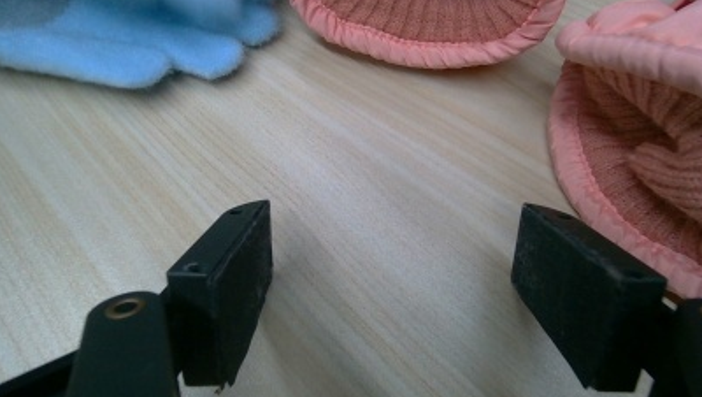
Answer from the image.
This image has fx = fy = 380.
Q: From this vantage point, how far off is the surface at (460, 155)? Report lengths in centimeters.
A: 12.5
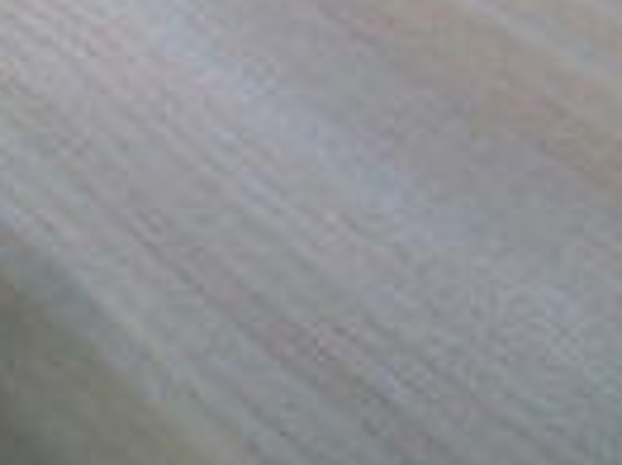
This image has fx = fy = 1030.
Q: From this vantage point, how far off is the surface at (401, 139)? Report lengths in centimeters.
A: 11.2
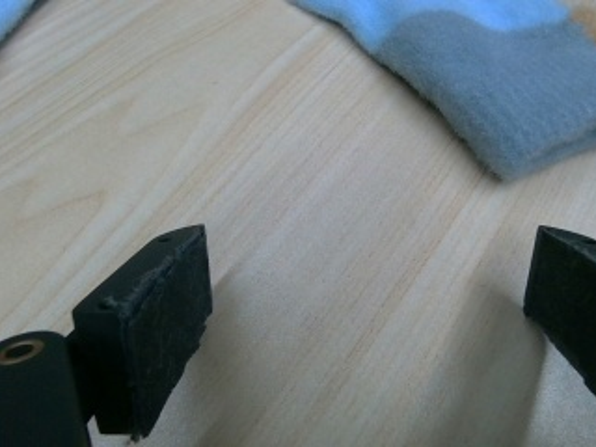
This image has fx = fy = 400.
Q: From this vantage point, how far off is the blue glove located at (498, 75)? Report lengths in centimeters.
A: 11.6
